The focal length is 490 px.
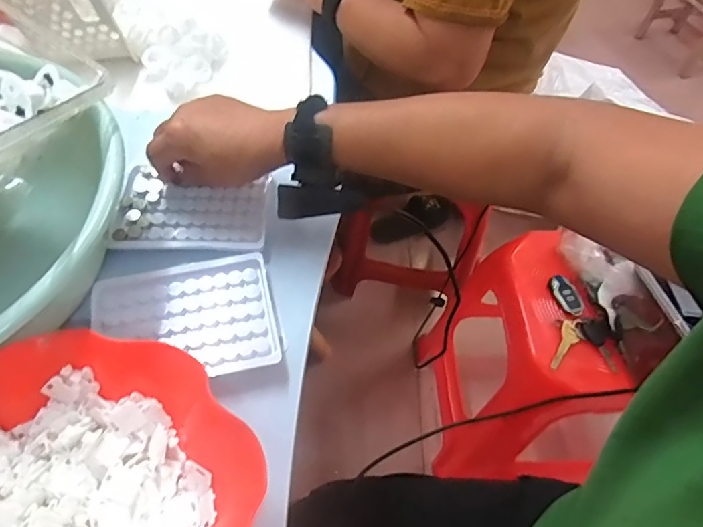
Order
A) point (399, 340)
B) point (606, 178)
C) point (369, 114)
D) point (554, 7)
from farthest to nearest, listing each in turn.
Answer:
point (399, 340) → point (554, 7) → point (369, 114) → point (606, 178)

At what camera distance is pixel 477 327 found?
1.119m

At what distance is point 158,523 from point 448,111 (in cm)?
31.6

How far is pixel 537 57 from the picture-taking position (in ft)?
2.255

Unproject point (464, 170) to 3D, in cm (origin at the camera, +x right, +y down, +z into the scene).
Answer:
(7.7, -6.4, 33.6)

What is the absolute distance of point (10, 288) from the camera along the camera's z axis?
0.418 m

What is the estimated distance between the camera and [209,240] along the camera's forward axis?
41.5 cm

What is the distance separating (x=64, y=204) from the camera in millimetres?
456

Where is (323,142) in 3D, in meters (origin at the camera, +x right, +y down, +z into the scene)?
(-0.021, -0.090, 0.367)

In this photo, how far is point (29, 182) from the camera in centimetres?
43.1

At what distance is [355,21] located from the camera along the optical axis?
61.8cm

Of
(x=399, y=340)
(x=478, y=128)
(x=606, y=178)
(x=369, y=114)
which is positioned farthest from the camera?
(x=399, y=340)

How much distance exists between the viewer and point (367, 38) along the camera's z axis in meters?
0.618

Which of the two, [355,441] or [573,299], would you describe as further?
[355,441]

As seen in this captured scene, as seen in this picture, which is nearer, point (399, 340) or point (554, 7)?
point (554, 7)

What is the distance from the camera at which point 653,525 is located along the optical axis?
0.732ft

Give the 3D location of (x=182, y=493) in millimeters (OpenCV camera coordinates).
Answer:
(-103, 140, 300)

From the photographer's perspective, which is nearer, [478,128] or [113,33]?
[478,128]

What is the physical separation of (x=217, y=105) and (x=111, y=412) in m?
0.239

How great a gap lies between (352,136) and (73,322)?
9.98 inches

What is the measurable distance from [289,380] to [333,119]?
7.69 inches

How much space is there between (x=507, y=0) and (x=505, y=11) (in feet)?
0.054

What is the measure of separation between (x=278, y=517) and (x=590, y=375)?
18.59 inches
